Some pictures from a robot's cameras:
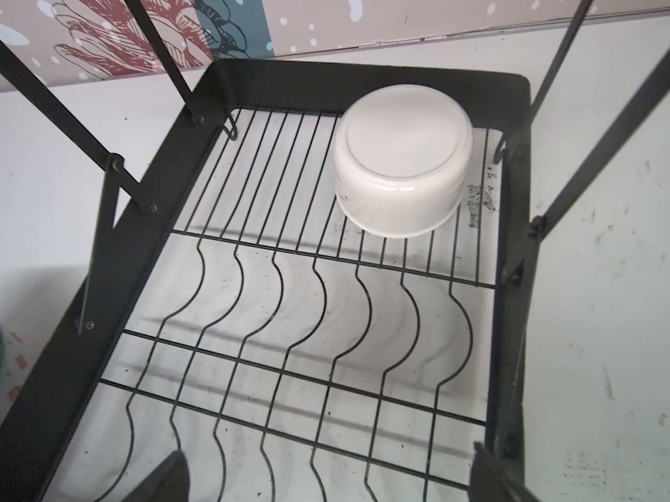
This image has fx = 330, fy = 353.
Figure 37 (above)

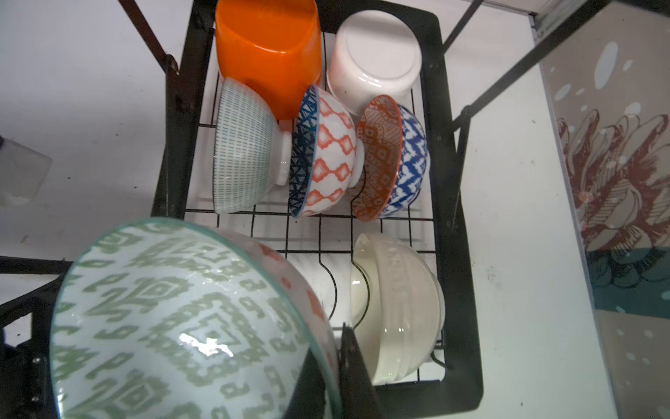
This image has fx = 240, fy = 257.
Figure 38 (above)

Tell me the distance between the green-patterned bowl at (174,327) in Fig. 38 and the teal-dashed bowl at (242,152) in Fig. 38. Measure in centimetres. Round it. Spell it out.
eleven centimetres
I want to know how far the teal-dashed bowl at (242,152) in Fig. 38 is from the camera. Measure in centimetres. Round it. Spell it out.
seventeen centimetres
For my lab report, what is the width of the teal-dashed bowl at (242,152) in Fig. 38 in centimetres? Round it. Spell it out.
six centimetres
